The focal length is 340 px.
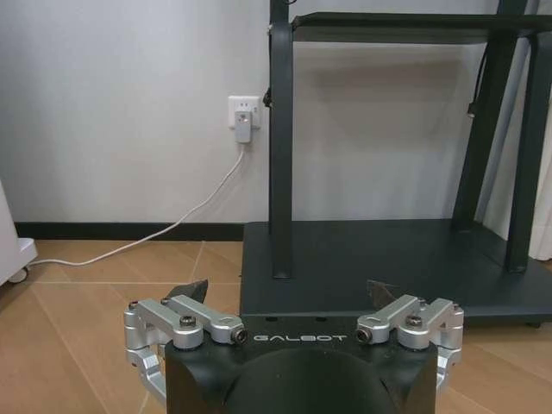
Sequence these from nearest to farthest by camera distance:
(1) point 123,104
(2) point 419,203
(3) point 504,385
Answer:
(3) point 504,385 → (1) point 123,104 → (2) point 419,203

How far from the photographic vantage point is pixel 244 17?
83.9cm

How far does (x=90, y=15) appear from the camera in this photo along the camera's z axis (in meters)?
0.834

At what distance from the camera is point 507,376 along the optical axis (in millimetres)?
594

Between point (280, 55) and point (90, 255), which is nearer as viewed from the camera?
point (280, 55)

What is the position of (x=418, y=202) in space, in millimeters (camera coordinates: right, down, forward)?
(450, -23, 1030)

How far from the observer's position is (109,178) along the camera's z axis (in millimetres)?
993

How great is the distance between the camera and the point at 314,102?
3.010 ft

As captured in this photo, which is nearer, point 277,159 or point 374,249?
point 277,159

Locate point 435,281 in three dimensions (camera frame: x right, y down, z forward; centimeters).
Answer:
(34.7, 15.3, 71.4)

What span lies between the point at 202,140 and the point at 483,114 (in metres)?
0.730

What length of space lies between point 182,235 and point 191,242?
0.121 feet

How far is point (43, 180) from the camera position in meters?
0.993

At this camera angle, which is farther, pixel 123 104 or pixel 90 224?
pixel 90 224

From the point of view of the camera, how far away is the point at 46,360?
0.618m

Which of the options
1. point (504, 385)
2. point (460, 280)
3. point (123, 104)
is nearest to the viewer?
point (504, 385)

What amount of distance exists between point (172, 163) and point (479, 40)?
2.723ft

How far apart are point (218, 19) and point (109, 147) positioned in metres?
0.462

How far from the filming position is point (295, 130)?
0.944 metres

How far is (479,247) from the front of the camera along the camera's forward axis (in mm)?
846

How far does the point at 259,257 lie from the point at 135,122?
51.5 centimetres

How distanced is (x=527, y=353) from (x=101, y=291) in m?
0.924

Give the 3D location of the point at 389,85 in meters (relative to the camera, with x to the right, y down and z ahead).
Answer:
(0.317, -0.335, 0.904)
